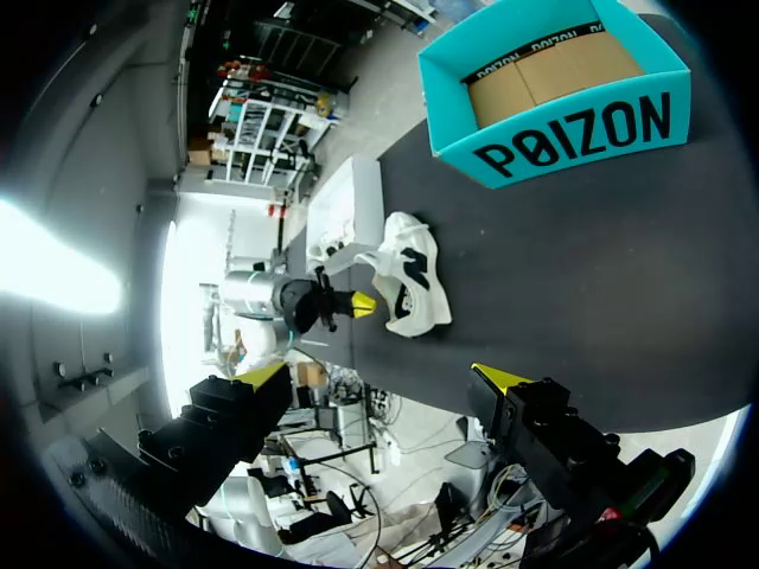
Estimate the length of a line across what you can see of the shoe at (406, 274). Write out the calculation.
Physical size ≈ 13.5 cm
Endpoints: (376, 288), (436, 261)
Apparent size = √((436 - 376)² + (288 - 261)²) = 66 px
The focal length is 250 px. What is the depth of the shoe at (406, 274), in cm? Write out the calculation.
Depth = focal length · physical size / apparent size = 250 · 13.5 / 66 = 51.1 cm
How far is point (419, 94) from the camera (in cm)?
173.6
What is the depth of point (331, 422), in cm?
188.2
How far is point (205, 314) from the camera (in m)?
1.426
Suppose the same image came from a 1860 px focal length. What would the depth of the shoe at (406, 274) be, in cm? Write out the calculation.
Depth = focal length · physical size / apparent size = 1860 · 13.5 / 66 = 380.5 cm
